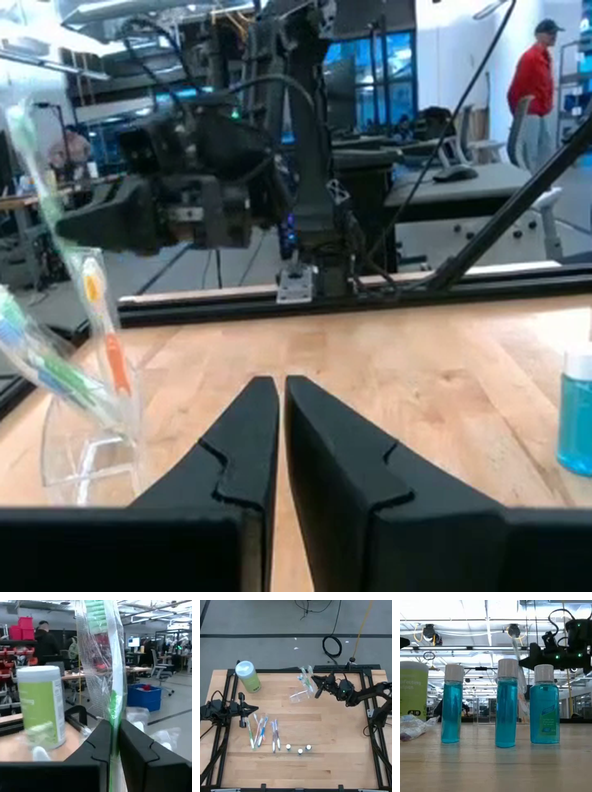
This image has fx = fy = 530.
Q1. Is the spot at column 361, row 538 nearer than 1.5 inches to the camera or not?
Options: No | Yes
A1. No

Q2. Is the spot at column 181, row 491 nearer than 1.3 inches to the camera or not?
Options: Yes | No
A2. No

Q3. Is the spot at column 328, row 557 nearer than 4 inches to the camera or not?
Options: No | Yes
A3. Yes

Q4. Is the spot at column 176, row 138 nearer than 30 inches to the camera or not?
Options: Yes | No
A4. Yes

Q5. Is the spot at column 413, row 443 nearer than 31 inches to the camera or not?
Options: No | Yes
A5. Yes

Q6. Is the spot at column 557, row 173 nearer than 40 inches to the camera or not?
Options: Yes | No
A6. Yes

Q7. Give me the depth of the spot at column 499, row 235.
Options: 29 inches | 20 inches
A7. 29 inches

